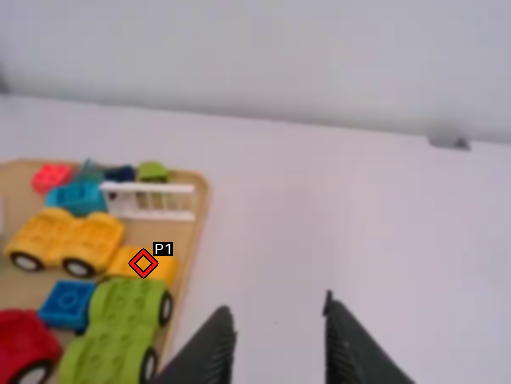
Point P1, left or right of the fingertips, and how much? Close to 12.6 cm to the left.
